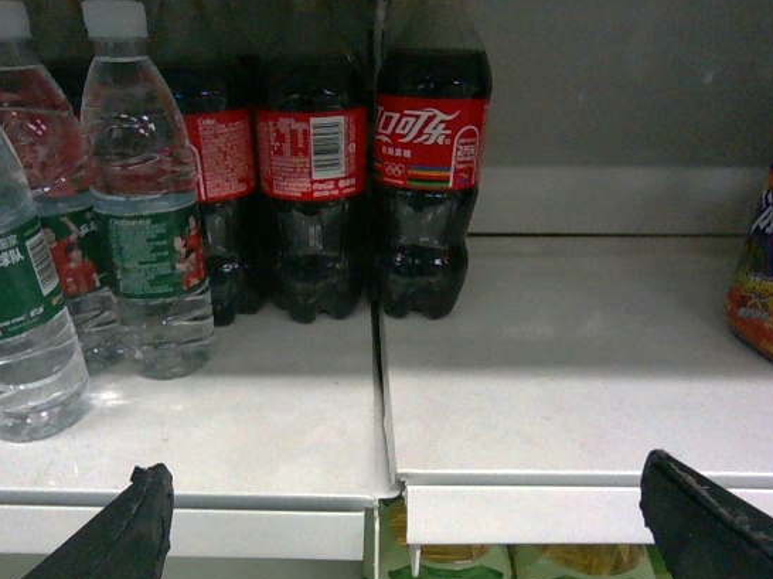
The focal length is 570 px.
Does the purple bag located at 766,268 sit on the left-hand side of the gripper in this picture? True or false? false
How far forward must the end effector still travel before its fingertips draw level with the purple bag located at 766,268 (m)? Around 0.283 m to go.
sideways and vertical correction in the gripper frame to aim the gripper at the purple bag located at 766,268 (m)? Move the gripper 0.268 m to the right and 0.075 m down.
